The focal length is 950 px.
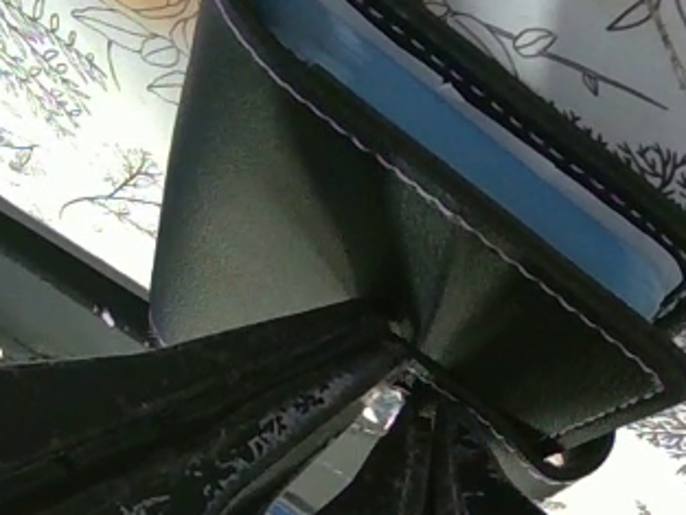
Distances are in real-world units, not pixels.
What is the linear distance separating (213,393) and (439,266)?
0.106 ft

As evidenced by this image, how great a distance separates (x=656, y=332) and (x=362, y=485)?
3.9 cm

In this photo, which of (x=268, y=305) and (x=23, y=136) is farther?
(x=23, y=136)

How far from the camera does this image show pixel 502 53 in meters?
0.111

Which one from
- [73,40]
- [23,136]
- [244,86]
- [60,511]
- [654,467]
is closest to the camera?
[60,511]

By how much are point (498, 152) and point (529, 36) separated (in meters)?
0.015

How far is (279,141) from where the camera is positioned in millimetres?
125

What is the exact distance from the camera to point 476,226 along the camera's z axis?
0.113m

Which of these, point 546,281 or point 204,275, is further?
point 204,275

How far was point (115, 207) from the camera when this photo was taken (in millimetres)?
217

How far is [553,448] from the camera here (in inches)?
5.25

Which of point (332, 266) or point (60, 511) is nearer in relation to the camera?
point (60, 511)

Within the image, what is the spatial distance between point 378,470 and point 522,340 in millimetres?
26

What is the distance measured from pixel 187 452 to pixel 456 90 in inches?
2.08

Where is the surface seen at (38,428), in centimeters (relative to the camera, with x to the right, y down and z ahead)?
(-3.1, 1.7, 9.9)

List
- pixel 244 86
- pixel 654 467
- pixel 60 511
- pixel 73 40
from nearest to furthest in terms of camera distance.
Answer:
pixel 60 511 → pixel 244 86 → pixel 654 467 → pixel 73 40

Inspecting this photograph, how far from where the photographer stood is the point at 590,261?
0.112m

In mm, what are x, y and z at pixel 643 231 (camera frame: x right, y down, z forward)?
(36, -3, 110)

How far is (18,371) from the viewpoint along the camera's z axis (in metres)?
0.102

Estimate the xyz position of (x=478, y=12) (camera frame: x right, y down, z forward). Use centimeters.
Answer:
(1.6, -2.8, 10.9)

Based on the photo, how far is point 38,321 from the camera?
31.8cm

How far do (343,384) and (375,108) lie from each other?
3.8 centimetres

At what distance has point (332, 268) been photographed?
13.8 centimetres
